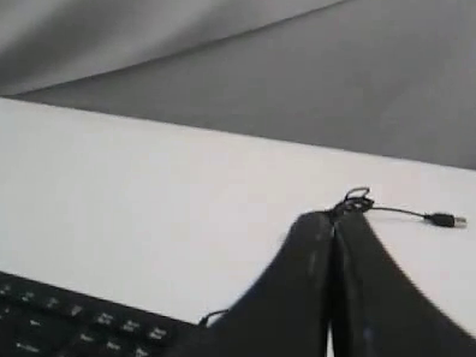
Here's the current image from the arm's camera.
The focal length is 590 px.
You point straight at the keyboard near (29, 349) after moving 18 cm to the left and 18 cm down.
Seen from the camera, the keyboard near (29, 349) lies at a depth of 36 cm.
